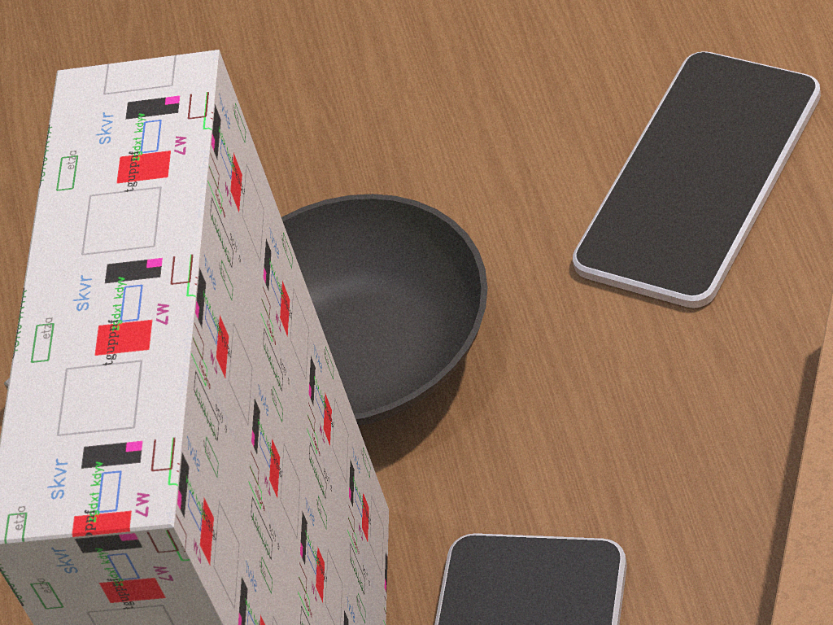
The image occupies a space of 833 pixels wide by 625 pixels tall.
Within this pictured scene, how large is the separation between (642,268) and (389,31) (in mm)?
223

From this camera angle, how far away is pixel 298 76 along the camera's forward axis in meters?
1.19

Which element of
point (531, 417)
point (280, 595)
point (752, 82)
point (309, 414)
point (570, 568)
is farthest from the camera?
point (752, 82)

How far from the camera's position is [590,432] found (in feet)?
3.34

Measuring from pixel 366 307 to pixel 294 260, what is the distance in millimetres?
212

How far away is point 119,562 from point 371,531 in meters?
0.29

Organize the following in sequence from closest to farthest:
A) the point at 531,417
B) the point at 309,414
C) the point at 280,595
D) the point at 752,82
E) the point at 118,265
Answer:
1. the point at 118,265
2. the point at 280,595
3. the point at 309,414
4. the point at 531,417
5. the point at 752,82

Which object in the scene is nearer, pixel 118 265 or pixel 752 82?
pixel 118 265

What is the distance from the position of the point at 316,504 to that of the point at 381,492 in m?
0.14

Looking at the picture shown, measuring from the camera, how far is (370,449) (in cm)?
103.6

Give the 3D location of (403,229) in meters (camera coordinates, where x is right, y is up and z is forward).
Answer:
(-0.006, 0.039, 1.083)

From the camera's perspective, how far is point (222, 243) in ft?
2.51

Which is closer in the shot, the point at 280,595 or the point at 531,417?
the point at 280,595

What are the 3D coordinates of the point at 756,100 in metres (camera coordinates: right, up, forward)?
(0.164, 0.102, 1.109)

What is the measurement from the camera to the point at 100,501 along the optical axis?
2.227 ft

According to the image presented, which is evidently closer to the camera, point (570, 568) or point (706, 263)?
point (570, 568)

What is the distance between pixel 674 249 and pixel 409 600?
0.692ft

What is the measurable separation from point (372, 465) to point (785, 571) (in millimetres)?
212

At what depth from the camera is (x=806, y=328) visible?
3.382ft

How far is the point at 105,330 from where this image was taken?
28.33 inches

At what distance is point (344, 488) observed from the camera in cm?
92.1

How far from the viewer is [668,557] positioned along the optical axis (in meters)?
0.97

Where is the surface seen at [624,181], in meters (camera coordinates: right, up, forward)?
(0.099, 0.062, 1.094)
